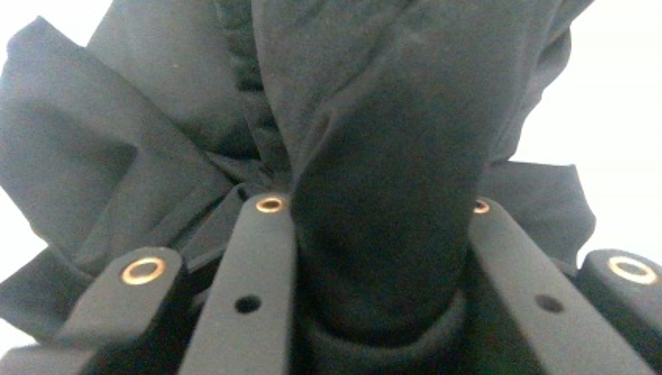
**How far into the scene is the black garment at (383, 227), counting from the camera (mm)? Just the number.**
65

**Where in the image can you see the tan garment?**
can't see any tan garment

